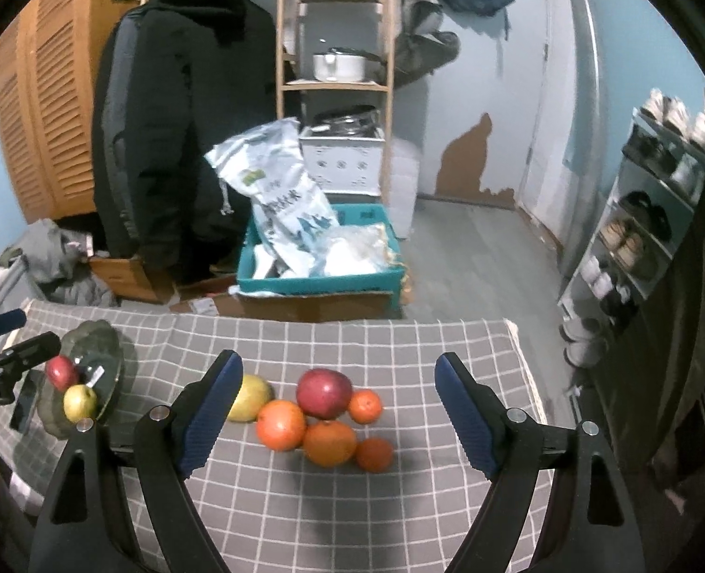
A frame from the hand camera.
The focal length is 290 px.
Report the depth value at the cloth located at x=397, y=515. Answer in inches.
Approx. 10.1in.
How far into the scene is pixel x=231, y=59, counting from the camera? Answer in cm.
Approx. 51.6cm.
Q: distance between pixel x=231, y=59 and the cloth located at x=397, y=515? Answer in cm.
Approx. 95.9cm.
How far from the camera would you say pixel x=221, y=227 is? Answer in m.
Approx. 0.673m.
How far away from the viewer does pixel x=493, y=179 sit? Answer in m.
Approx. 1.537m.
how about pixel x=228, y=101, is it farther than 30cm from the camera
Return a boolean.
True
